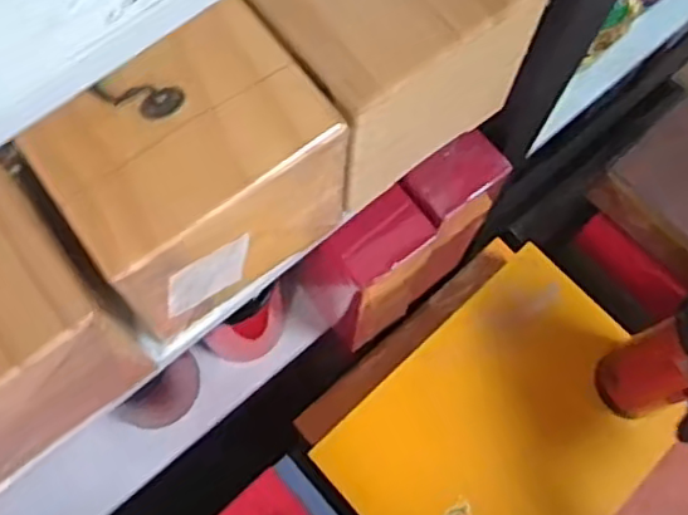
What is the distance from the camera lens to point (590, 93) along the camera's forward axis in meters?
1.110

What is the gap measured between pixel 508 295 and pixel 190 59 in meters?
0.555

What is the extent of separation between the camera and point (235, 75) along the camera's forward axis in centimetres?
42.1

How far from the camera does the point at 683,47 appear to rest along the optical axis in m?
1.241

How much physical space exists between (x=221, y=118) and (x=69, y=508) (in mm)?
563

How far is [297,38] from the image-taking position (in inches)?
16.98

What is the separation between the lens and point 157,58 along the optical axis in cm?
42.0

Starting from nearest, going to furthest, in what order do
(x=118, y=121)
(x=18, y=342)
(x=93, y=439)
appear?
(x=18, y=342), (x=118, y=121), (x=93, y=439)

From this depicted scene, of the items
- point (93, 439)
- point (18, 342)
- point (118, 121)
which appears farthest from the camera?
point (93, 439)

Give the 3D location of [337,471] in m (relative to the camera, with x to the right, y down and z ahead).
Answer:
(-0.008, 0.222, 0.821)

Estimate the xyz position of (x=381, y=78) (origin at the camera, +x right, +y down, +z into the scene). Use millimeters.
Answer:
(21, -102, 423)

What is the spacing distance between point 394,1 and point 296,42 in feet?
0.207

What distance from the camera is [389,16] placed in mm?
434

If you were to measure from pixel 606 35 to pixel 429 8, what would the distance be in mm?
521

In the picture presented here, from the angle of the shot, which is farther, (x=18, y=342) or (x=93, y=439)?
(x=93, y=439)

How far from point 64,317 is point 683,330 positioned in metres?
0.509

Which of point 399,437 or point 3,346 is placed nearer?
point 3,346

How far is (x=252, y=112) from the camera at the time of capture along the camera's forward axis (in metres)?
0.415

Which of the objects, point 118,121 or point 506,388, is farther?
point 506,388

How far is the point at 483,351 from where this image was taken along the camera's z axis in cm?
86.6

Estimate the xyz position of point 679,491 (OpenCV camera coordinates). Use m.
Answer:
(0.455, 0.315, 1.084)

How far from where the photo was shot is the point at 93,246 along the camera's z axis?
0.390 meters

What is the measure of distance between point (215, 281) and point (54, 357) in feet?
0.417
